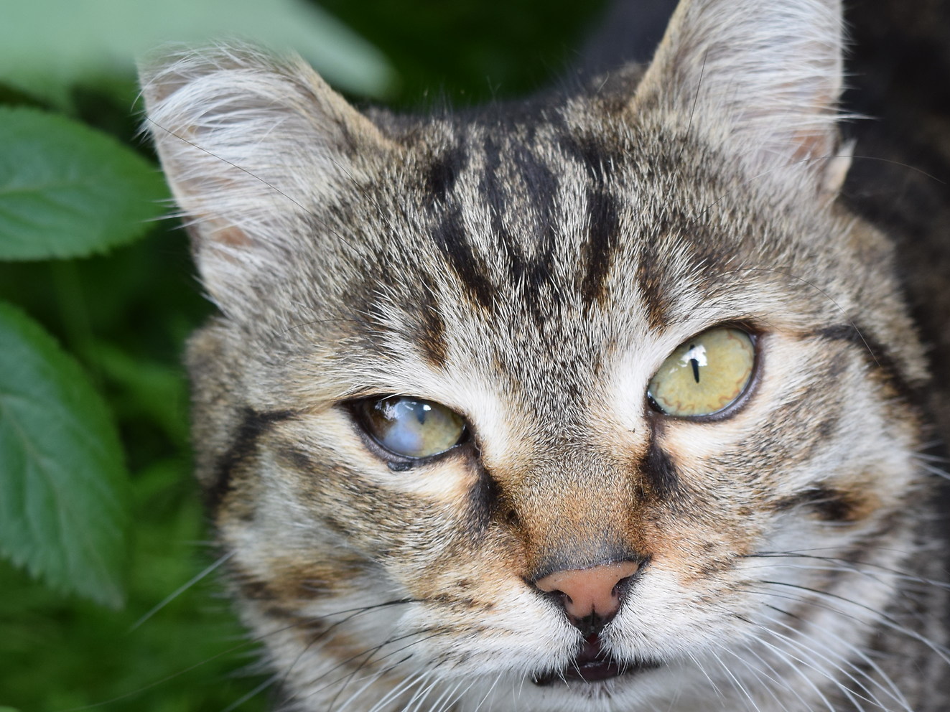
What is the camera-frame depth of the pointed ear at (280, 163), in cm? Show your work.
Opposite edges: (373, 121), (212, 299)
True span across the view ≈ 4.0 cm
Span in the image = √((373 - 212)² + (299 - 121)²) = 240 px
Focal length ≈ 2720 px
Distance from the camera = focal length × true span / span in the image = 2720 × 4.0 / 240 = 45.3 cm
